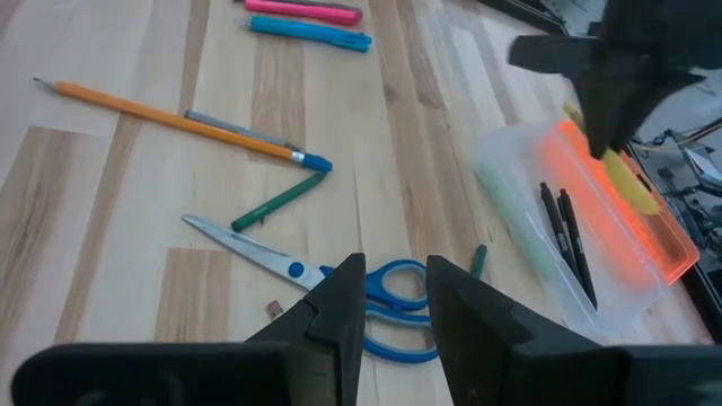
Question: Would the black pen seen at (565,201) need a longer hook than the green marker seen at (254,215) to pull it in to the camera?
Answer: yes

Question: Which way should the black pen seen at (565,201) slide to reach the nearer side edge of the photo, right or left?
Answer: right

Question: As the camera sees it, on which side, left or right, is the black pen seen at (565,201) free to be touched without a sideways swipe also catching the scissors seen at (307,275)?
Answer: right

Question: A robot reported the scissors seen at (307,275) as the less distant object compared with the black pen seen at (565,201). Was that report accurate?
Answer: yes

